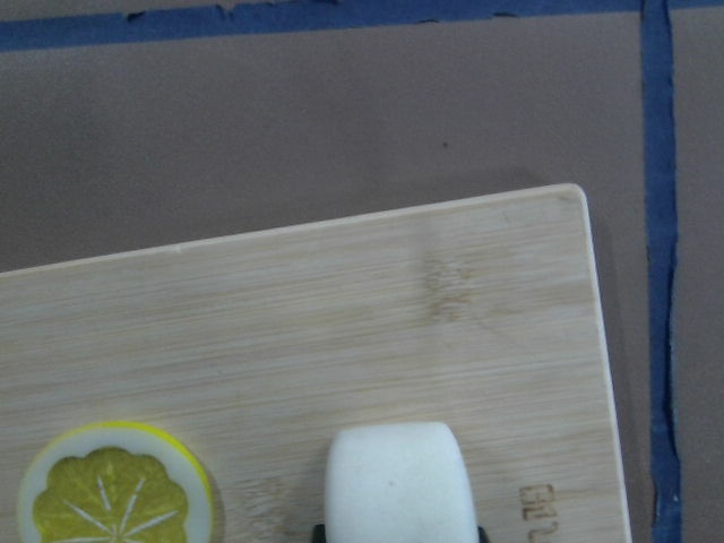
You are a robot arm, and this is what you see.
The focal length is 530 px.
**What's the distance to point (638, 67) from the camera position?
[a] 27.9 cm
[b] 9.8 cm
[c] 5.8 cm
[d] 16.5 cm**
d

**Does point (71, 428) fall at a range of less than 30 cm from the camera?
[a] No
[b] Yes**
b

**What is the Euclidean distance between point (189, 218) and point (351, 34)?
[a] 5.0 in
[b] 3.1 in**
b

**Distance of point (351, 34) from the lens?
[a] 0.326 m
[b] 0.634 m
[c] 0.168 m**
c

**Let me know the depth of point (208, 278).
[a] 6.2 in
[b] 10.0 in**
a

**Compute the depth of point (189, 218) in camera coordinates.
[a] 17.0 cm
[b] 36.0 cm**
a

